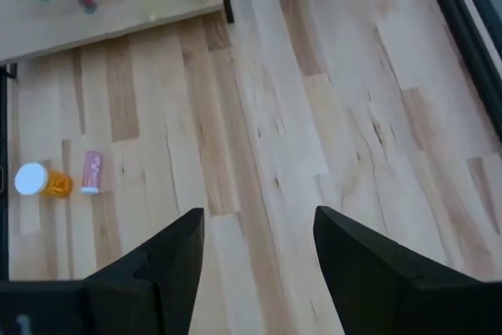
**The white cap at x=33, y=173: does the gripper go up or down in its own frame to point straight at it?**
down

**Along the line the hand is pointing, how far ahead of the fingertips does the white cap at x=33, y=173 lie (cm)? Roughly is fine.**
about 28 centimeters

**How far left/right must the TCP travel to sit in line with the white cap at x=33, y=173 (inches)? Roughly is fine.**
11 inches to the left

